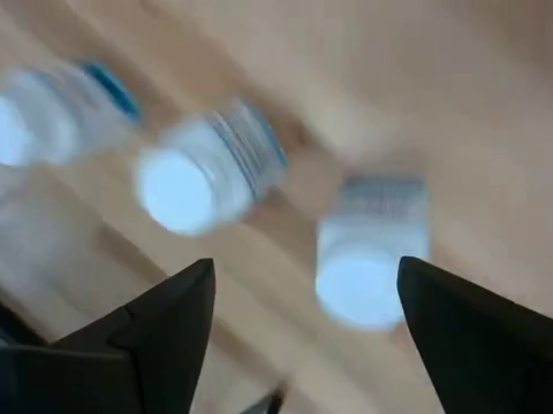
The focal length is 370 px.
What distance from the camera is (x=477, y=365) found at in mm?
72

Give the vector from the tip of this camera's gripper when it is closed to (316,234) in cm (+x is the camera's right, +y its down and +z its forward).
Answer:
(1.7, -0.3, 13.3)

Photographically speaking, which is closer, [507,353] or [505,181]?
[507,353]

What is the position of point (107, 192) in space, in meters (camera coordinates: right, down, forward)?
(-0.133, -0.011, 0.292)

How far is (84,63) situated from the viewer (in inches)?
9.27

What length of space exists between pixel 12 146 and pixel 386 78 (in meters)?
0.192

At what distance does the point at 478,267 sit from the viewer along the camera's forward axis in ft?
0.703

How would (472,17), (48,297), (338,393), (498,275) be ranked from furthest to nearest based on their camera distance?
(48,297), (338,393), (498,275), (472,17)

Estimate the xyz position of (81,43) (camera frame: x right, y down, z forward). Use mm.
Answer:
(-129, -109, 244)

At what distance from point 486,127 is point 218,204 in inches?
5.36

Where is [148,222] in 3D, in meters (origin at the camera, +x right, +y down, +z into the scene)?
(-0.100, 0.012, 0.289)

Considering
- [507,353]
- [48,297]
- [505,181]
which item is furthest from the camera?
[48,297]

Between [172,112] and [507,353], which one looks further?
[172,112]

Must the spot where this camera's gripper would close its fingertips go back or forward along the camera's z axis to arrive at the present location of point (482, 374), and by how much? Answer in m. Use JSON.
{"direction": "back", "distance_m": 0.039}

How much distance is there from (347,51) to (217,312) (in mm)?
218

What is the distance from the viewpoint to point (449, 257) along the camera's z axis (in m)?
0.217

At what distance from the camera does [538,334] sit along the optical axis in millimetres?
62

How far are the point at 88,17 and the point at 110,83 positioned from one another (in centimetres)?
4.5

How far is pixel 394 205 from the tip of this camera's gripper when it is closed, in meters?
0.086

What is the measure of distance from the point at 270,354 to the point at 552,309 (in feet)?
0.646

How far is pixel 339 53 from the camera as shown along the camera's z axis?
0.193 meters

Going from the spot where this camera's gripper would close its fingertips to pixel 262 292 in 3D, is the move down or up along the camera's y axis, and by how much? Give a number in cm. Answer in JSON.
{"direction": "down", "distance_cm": 4.4}

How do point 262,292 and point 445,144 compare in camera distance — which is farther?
point 262,292

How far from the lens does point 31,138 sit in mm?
182

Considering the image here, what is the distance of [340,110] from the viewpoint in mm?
205

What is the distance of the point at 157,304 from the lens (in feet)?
0.242

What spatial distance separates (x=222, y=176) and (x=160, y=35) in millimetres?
119
